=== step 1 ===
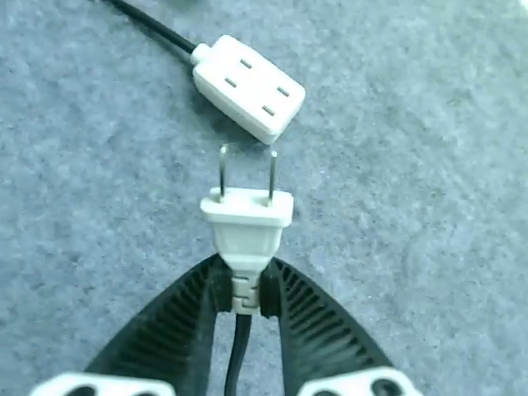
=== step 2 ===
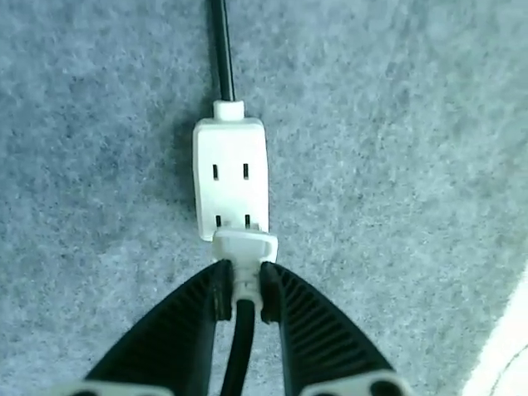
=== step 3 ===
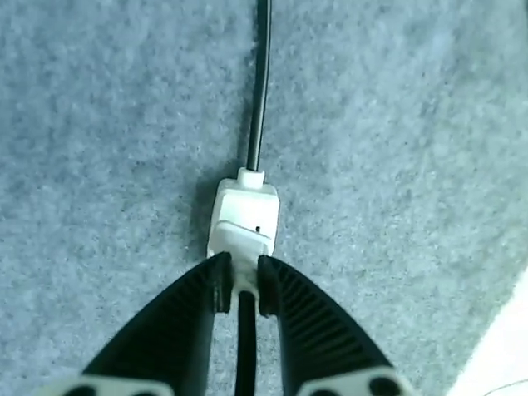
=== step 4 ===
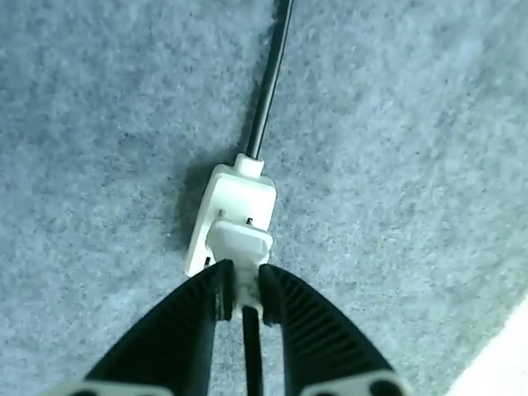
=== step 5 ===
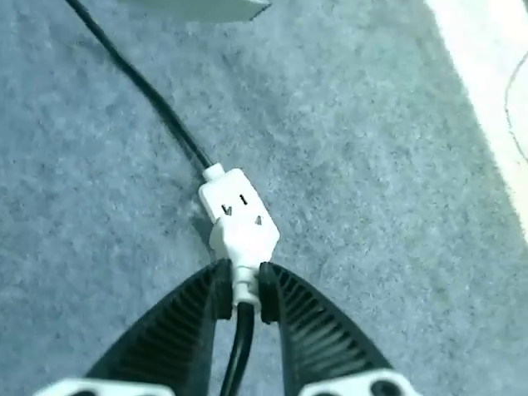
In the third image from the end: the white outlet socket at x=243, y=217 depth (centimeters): 16.2
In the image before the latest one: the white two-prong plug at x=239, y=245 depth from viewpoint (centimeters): 13.2
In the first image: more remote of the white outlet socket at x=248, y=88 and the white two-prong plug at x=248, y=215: white outlet socket
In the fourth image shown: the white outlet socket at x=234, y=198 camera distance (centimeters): 15.5
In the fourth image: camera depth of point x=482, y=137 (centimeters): 16.5
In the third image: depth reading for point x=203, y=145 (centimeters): 17.1
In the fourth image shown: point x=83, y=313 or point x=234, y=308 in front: point x=234, y=308
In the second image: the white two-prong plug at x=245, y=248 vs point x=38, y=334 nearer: white two-prong plug at x=245, y=248
